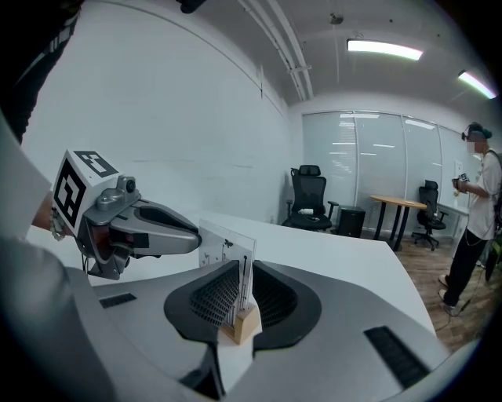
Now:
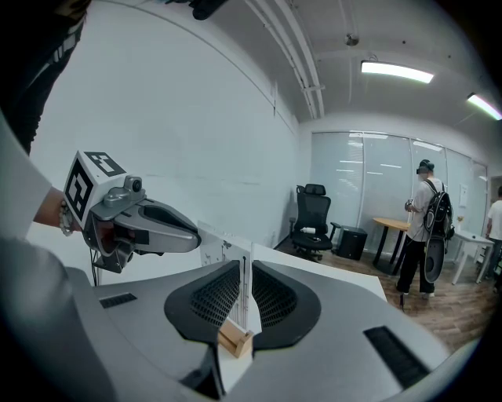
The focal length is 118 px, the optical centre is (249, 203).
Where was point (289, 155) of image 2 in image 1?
[281, 138]
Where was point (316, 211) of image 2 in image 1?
[312, 192]
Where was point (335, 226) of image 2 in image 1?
[332, 204]
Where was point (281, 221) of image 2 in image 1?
[279, 203]
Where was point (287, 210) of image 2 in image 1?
[283, 193]
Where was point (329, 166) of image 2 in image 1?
[322, 147]
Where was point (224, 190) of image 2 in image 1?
[217, 173]
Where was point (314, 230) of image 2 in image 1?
[311, 211]
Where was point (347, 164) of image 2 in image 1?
[339, 146]
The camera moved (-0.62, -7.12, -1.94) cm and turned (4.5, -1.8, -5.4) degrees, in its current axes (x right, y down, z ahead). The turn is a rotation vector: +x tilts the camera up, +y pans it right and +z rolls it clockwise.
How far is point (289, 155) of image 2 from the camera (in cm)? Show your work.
Same point in image 1: (281, 138)
Lens distortion: too large to triangulate
Depth by eye ≈ 182.7 cm
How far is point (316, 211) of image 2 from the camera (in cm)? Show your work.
Same point in image 1: (312, 192)
Lens distortion: too large to triangulate
Depth by eye ≈ 161.2 cm
